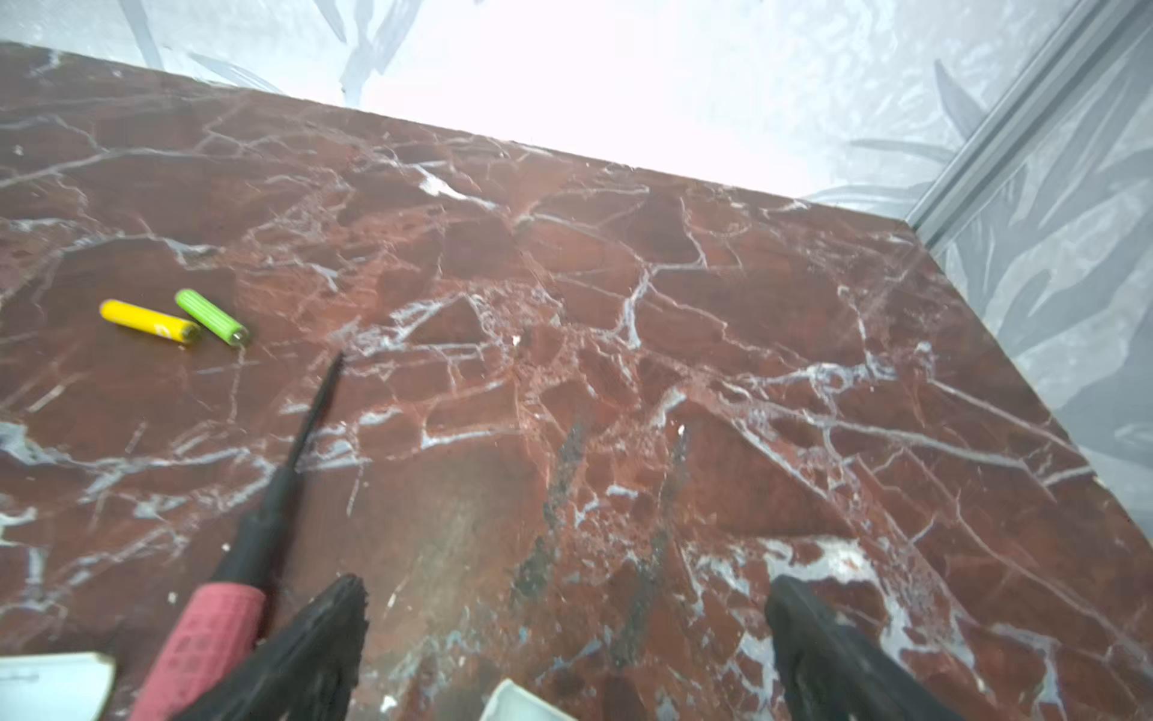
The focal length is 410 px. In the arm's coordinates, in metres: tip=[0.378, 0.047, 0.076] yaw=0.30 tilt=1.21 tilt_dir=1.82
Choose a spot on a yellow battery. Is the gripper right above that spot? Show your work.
Yellow battery: pixel (118, 311)
Going straight down, the gripper lands at: (533, 655)
Gap right in the image ≈ -0.211 m
Gap up in the image ≈ 0.129 m
Image right, in the arm's axes = (cos(yaw), sin(yaw)) = (cos(0.30), sin(0.30)) = (0.955, 0.296)
Image up, in the arm's axes = (-sin(yaw), cos(yaw)) = (-0.296, 0.955)
Move = gap right × image right + gap up × image up = -0.211 × (0.955, 0.296) + 0.129 × (-0.296, 0.955) = (-0.240, 0.061) m
Target = tip + move = (0.378, 0.047) + (-0.240, 0.061) = (0.138, 0.108) m
Distance to move = √((-0.240)² + 0.061²) = 0.248 m
Lined up (within 0.02 m)? 0.248 ≥ 0.02, so no
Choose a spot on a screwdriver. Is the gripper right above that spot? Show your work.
Screwdriver: pixel (210, 641)
Going straight down, the gripper lands at: (533, 655)
Gap right in the image ≈ -0.100 m
Gap up in the image ≈ -0.001 m
Image right, in the arm's axes = (cos(yaw), sin(yaw)) = (cos(0.30), sin(0.30)) = (0.955, 0.296)
Image up, in the arm's axes = (-sin(yaw), cos(yaw)) = (-0.296, 0.955)
Move = gap right × image right + gap up × image up = -0.100 × (0.955, 0.296) + (-0.001) × (-0.296, 0.955) = (-0.095, -0.031) m
Target = tip + move = (0.378, 0.047) + (-0.095, -0.031) = (0.283, 0.016) m
Distance to move = √((-0.095)² + (-0.031)²) = 0.100 m
Lined up (within 0.02 m)? 0.100 ≥ 0.02, so no
